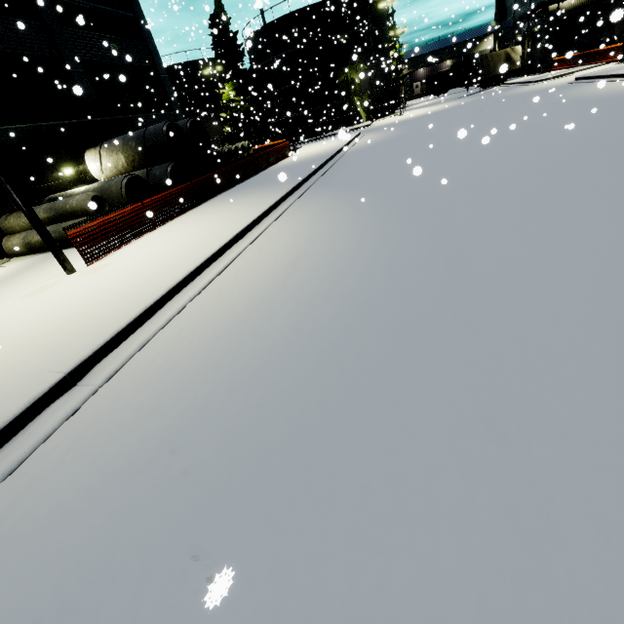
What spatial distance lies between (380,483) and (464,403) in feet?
3.12

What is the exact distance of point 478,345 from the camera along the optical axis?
3.02 metres

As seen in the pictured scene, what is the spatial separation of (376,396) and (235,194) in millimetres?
12851

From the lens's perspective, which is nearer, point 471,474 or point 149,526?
point 471,474

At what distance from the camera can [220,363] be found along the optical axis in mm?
3779

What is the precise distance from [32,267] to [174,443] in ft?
41.1

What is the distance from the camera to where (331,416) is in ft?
8.95

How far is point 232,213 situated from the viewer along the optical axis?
10.2 meters

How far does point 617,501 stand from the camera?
5.74 feet

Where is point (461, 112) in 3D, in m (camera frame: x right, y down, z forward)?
(11.03, -14.69, 22.98)

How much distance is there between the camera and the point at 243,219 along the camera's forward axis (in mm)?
8945

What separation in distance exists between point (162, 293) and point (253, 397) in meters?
3.28

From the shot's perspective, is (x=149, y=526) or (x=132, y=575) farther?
(x=149, y=526)

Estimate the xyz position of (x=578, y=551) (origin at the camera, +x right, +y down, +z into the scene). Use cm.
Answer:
(139, 125, 163)

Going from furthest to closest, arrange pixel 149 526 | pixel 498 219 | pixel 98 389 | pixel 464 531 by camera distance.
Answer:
pixel 498 219 → pixel 98 389 → pixel 149 526 → pixel 464 531

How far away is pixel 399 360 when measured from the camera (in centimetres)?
311

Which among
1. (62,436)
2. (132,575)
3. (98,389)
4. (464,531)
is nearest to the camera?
(464,531)

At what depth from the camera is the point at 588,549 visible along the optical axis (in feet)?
5.33

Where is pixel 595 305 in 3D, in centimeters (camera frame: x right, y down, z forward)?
(282, -6, 310)

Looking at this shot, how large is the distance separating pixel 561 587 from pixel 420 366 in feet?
5.50

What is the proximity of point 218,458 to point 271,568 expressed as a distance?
3.16ft

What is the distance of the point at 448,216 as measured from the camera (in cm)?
604

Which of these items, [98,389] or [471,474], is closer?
[471,474]
